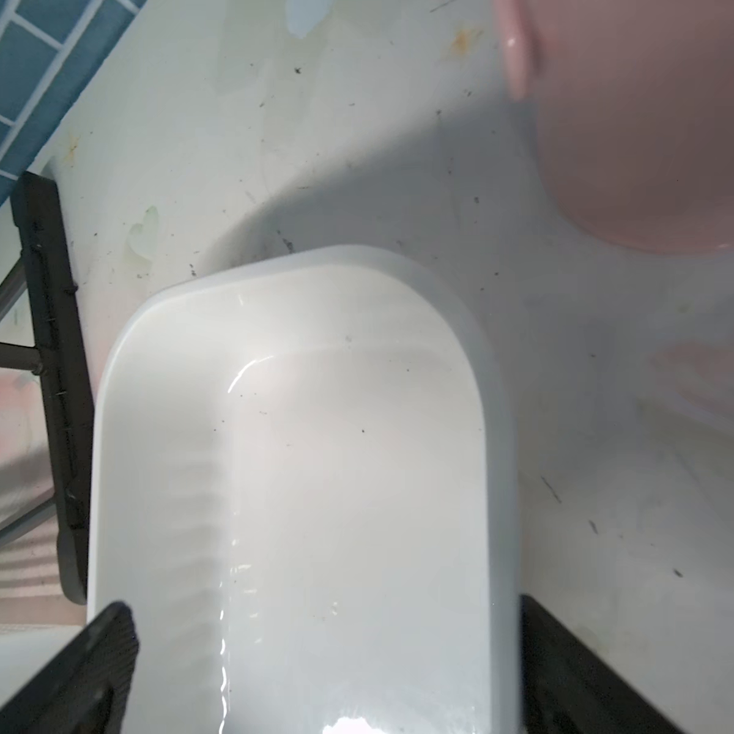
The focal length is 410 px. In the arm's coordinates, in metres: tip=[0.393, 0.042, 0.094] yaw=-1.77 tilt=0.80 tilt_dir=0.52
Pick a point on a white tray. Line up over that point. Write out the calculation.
White tray: at (305, 518)
Spot straight below the gripper: (420, 544)
Gap right in the image ≈ -0.053 m
Gap up in the image ≈ 0.003 m
Image right, in the arm's axes = (cos(yaw), sin(yaw)) = (cos(-1.77), sin(-1.77)) = (-0.198, -0.980)
Image up, in the arm's axes = (-sin(yaw), cos(yaw)) = (0.980, -0.198)
Move = gap right · image right + gap up · image up = -0.053 · (-0.198, -0.980) + 0.003 · (0.980, -0.198) = (0.013, 0.051) m
Goal = tip + move = (0.393, 0.042) + (0.013, 0.051) = (0.406, 0.093) m
Length of the move = √(0.013² + 0.051²) = 0.053 m
Lined up already (within 0.02 m)? 0.053 ≥ 0.02, so no
